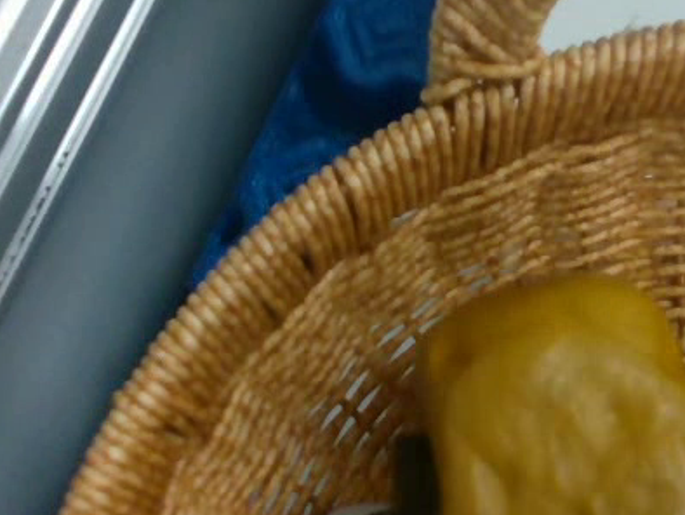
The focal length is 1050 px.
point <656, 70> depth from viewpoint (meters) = 0.21
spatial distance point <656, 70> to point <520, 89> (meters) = 0.03
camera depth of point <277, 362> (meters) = 0.22
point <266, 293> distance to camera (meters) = 0.21
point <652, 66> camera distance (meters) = 0.20
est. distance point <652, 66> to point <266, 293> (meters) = 0.09
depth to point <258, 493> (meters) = 0.23
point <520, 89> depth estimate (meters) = 0.20
